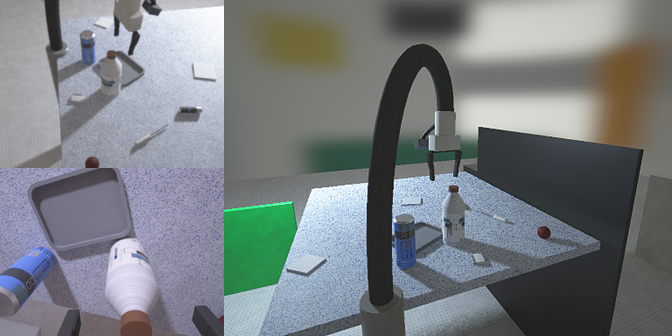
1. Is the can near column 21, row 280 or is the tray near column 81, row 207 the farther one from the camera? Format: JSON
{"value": "tray"}
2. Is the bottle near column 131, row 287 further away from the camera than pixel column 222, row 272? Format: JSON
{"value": false}
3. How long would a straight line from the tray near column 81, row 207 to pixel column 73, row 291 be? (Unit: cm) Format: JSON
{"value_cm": 19.2}
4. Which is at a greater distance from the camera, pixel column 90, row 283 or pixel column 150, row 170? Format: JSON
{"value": "pixel column 90, row 283"}
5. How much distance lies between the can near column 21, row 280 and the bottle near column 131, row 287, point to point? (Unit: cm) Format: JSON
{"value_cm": 15.6}
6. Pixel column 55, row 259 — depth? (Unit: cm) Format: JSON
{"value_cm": 31.4}
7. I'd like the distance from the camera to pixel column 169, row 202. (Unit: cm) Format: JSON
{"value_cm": 26.2}
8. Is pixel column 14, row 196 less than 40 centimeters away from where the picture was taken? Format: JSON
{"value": true}
